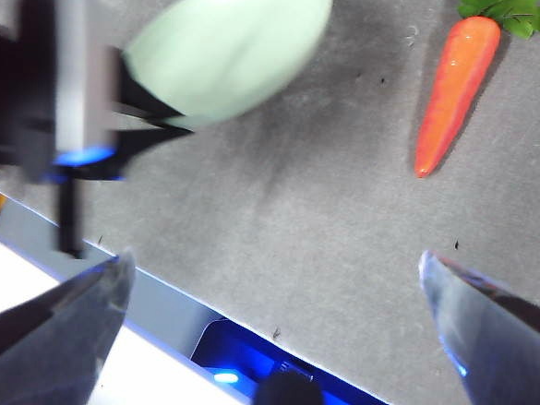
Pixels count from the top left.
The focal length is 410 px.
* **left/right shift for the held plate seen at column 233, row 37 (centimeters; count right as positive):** -4.2
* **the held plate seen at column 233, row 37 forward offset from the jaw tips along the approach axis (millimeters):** 276
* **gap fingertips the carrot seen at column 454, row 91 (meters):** 0.264
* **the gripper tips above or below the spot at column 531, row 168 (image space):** below
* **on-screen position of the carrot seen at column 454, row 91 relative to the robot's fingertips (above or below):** above
